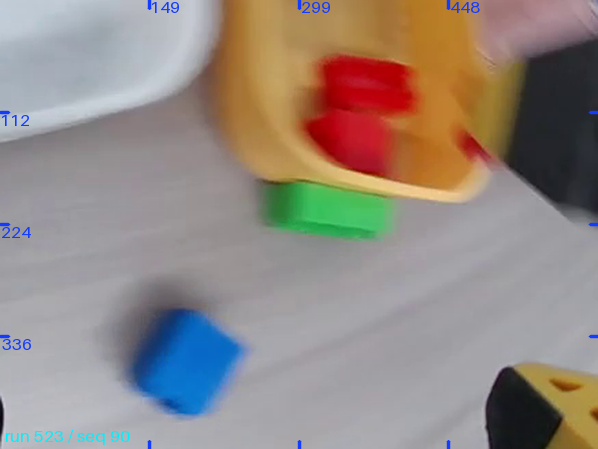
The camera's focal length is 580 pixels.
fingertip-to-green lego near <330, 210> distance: 0.202 m
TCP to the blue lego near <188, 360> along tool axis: 0.105 m
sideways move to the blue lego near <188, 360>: 0.017 m left
